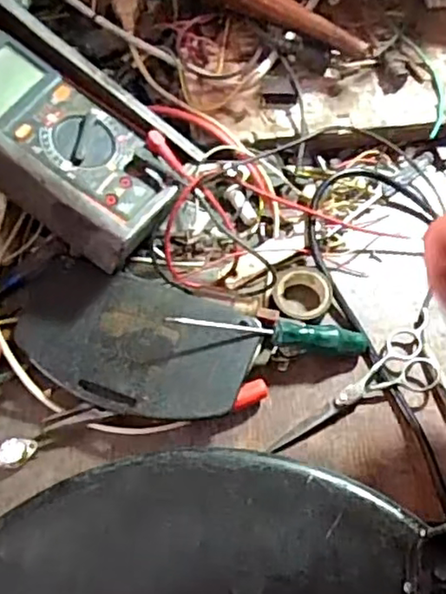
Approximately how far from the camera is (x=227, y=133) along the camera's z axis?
50.4cm

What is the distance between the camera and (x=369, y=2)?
1.874 ft

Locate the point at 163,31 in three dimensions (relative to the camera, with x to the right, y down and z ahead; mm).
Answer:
(-52, -230, 558)

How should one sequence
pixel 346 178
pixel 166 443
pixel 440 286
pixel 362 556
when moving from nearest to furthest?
1. pixel 362 556
2. pixel 440 286
3. pixel 166 443
4. pixel 346 178

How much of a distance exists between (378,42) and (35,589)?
0.488m

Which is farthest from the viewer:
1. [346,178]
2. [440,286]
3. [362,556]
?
[346,178]

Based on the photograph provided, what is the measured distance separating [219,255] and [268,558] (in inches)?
9.77

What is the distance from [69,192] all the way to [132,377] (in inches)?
5.04

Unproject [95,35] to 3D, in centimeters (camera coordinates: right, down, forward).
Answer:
(-11.6, -23.5, 57.9)

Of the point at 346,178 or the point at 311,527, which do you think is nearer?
the point at 311,527

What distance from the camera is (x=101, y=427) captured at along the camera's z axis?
0.429 m

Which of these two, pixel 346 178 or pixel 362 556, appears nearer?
pixel 362 556

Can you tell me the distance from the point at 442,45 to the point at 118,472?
453 mm

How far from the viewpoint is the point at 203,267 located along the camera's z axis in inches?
19.15

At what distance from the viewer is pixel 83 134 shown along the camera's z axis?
0.454 m

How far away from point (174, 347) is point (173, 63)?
254mm

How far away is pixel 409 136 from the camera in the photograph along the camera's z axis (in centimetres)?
52.4

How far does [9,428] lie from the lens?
16.92 inches

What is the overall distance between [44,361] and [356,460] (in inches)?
8.81

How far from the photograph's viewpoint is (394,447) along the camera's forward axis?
0.428 meters

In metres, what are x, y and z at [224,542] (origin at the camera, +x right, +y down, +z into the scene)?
(0.001, 0.121, 0.303)

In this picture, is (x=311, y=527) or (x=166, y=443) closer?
(x=311, y=527)

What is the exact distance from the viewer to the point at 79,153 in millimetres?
444
